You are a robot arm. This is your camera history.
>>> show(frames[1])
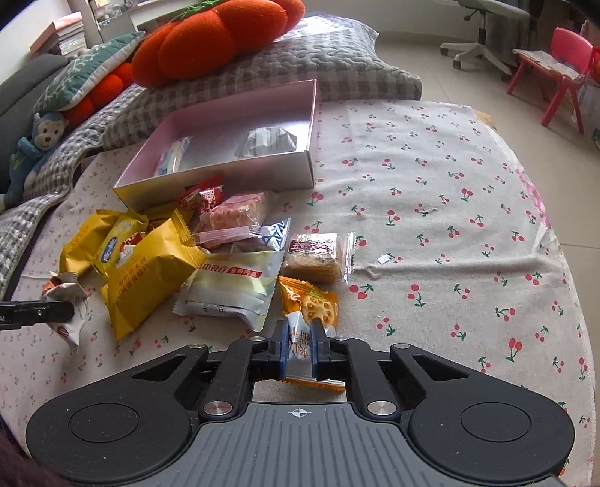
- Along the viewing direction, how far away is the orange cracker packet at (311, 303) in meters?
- 0.151 meters.
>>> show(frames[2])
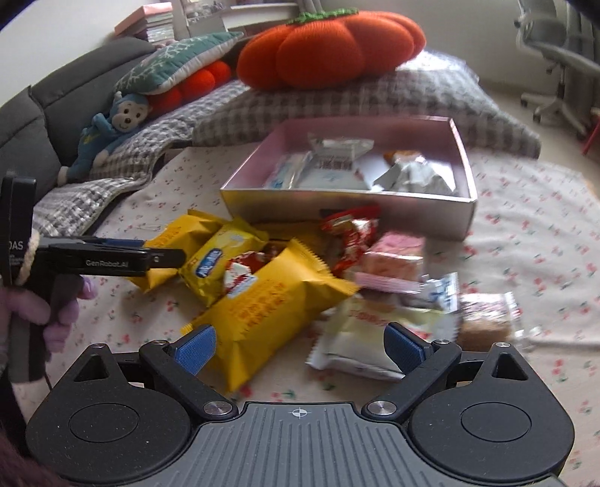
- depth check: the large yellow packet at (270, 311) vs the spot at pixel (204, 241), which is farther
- The spot at pixel (204, 241).
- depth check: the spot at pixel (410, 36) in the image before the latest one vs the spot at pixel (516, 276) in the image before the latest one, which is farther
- The spot at pixel (410, 36) in the image before the latest one.
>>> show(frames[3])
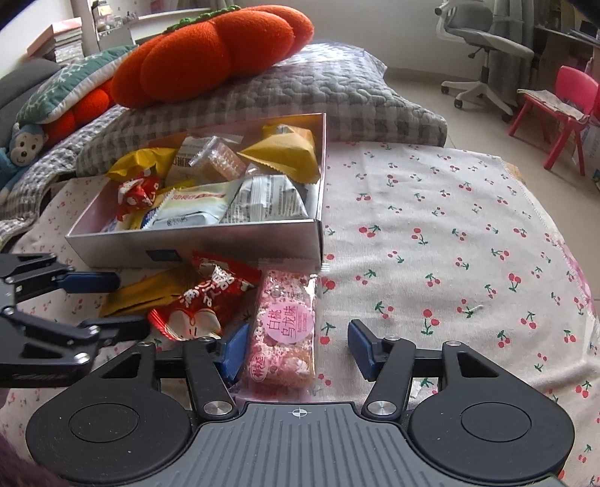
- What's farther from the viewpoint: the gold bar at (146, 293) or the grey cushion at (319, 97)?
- The grey cushion.
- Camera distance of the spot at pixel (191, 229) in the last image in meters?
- 0.183 meters.
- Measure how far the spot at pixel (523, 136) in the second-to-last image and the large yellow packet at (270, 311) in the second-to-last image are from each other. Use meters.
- 0.440 meters.
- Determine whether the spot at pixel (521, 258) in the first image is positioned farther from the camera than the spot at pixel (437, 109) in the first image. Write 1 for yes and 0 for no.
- 0
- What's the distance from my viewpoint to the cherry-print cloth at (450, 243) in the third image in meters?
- 0.207 meters.
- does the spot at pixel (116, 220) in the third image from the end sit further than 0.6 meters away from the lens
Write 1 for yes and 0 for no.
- 0
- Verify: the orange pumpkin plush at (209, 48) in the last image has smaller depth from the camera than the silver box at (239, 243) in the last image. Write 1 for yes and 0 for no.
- 0
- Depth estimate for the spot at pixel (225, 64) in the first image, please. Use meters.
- 0.386 meters.
